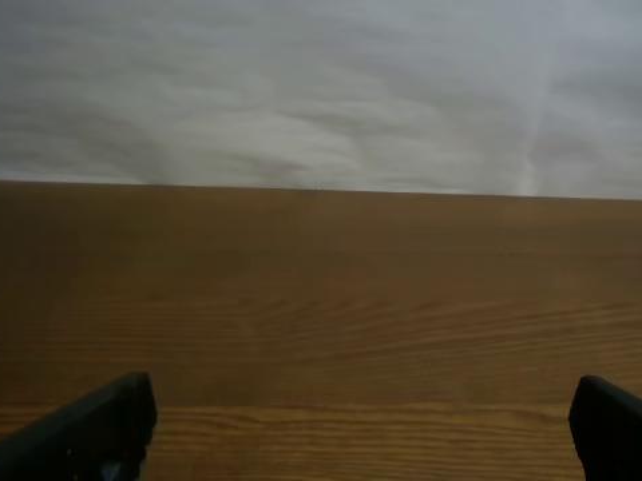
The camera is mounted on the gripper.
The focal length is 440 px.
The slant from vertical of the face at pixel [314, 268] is 90°.
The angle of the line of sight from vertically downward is 61°.
